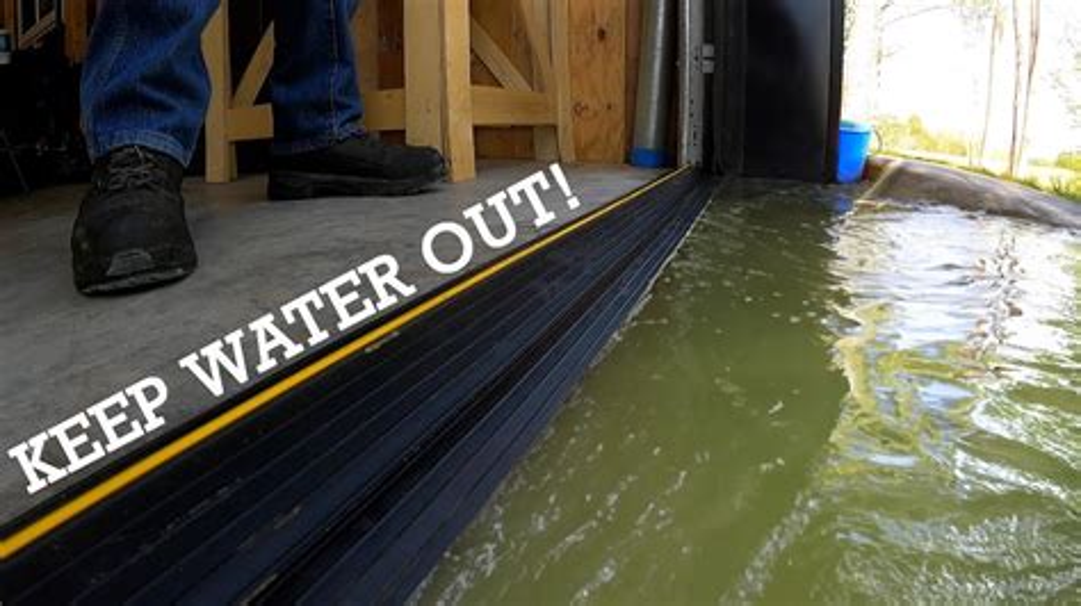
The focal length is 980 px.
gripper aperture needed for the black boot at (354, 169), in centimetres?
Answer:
9.5 centimetres
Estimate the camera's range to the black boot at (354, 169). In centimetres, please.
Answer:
160.6 centimetres
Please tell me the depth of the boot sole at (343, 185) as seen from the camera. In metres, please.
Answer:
1.614 metres
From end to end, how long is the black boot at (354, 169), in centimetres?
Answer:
28.7 centimetres
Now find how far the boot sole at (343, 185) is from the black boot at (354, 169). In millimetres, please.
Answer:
34 millimetres
